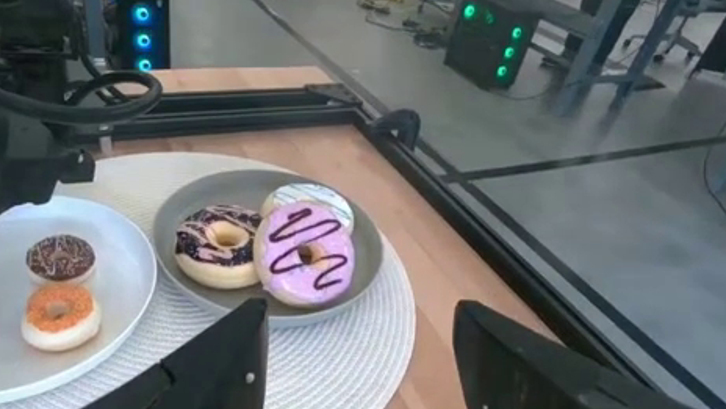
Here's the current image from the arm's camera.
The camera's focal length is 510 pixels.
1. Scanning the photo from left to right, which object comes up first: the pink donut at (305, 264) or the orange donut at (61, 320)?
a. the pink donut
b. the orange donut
b
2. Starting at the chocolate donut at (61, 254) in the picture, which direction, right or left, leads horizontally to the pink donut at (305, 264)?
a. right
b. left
a
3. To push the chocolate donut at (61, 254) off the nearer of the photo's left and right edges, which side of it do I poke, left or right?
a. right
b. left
a
